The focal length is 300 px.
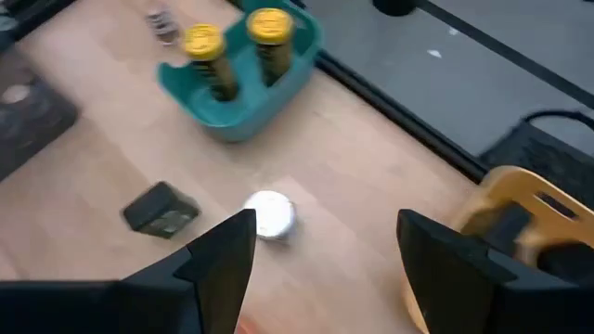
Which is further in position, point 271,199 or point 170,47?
point 170,47

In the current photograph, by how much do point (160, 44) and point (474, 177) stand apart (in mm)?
524

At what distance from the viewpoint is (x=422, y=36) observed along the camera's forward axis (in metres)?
1.517

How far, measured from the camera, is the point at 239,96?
1.494 ft

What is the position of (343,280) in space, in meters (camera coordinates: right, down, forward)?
(0.055, 0.136, 0.364)

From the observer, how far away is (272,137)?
43.3 centimetres

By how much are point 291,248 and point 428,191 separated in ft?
0.633

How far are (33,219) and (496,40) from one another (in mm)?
1868

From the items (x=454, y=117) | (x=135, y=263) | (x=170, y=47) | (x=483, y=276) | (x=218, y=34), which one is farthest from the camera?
(x=454, y=117)

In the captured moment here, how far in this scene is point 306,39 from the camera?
42.9 centimetres

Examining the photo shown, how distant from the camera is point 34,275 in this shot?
0.385m

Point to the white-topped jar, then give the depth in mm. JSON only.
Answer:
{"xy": [270, 215], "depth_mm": 287}

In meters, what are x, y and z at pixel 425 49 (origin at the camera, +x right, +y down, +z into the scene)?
(0.635, -0.595, 1.489)

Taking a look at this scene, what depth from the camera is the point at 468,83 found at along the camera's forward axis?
140.9cm

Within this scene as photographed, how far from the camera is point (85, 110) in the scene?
465mm

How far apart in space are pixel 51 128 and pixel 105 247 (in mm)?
202

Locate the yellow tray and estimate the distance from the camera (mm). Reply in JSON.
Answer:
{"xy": [520, 199], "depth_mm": 302}

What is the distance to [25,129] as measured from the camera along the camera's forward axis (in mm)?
416

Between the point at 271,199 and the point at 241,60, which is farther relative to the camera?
the point at 241,60
